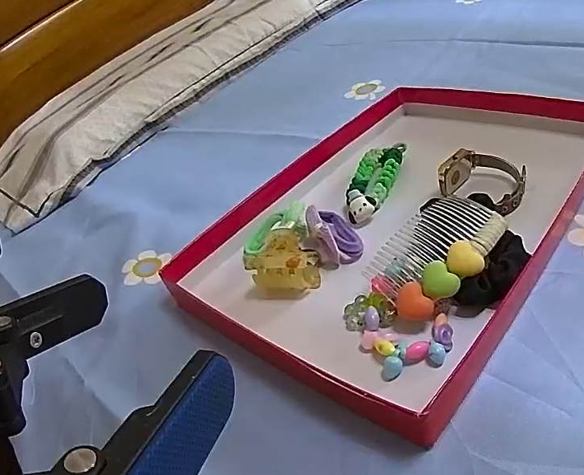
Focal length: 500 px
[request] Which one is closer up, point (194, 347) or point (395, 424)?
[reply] Point (395, 424).
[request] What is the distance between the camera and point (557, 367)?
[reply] Approx. 0.199 m.
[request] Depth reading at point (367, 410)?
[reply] Approx. 0.206 m.
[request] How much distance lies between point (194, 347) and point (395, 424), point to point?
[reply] Approx. 0.145 m.
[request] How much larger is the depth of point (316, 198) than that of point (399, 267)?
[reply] Approx. 0.128 m.
